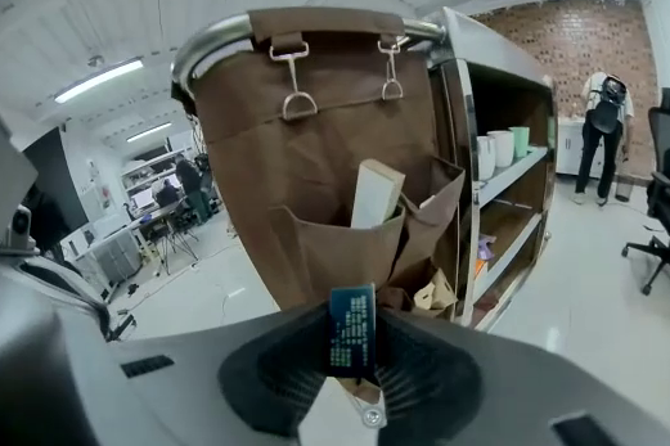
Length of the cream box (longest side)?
1.9 inches.
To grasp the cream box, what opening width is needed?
1.3 inches.
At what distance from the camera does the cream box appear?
5.5 inches.
